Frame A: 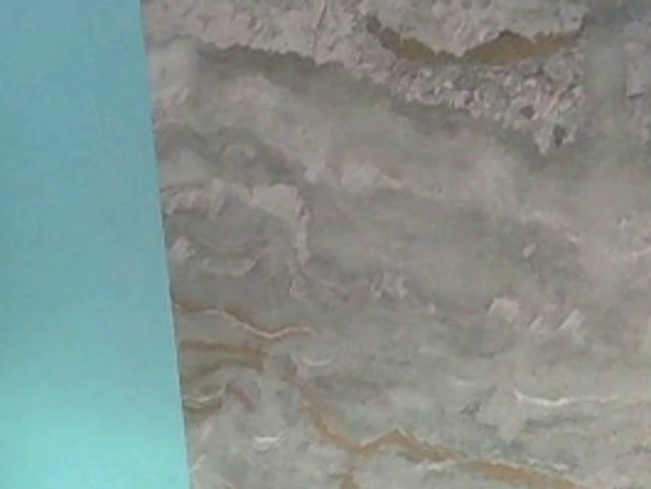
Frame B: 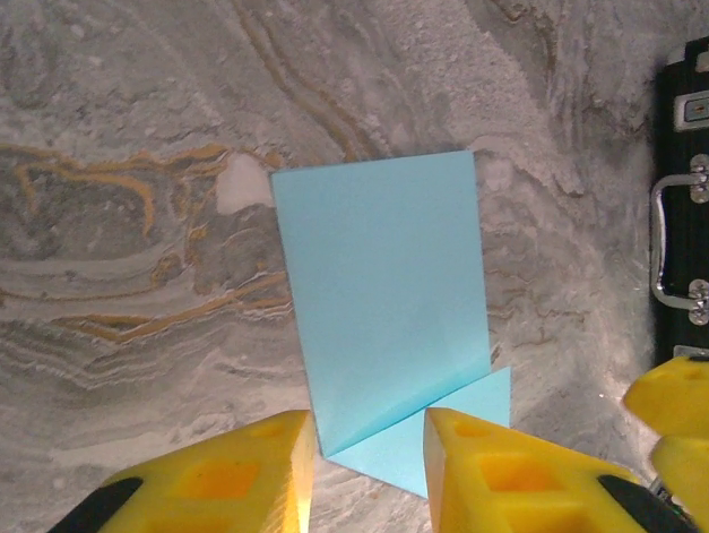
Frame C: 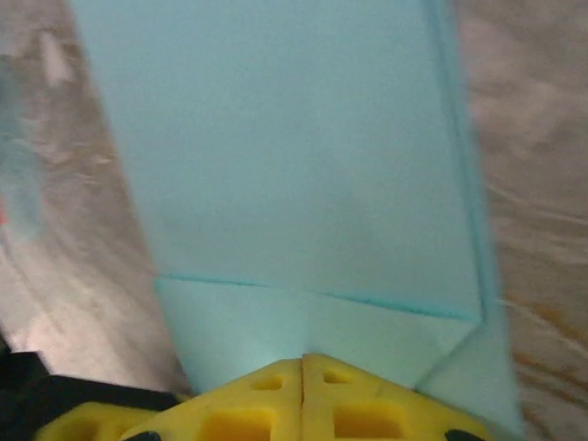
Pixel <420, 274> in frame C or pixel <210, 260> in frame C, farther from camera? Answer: Pixel <210, 260> in frame C.
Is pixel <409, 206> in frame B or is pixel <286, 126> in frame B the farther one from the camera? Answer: Pixel <409, 206> in frame B.
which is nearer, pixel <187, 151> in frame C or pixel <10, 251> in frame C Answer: Pixel <187, 151> in frame C.
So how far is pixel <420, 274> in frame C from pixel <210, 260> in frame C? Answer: 6.0 centimeters.
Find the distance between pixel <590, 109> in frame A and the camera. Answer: 16.0 centimeters.
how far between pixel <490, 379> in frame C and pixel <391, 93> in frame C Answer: 4.3 centimeters.
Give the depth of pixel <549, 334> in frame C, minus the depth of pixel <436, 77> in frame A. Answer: -11.7 centimeters.
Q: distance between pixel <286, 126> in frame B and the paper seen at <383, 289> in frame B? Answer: 6.9 centimeters.
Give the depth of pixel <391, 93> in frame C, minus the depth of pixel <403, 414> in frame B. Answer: -11.9 centimeters.
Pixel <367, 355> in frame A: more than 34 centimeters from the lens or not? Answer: No.
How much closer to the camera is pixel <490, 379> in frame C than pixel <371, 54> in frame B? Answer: 9.6 centimeters.
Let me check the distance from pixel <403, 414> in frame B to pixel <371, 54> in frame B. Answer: 14.0 centimeters.
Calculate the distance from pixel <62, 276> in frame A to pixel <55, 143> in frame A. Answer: 3.2 centimeters.
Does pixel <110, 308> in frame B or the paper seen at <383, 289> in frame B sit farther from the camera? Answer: The paper seen at <383, 289> in frame B.
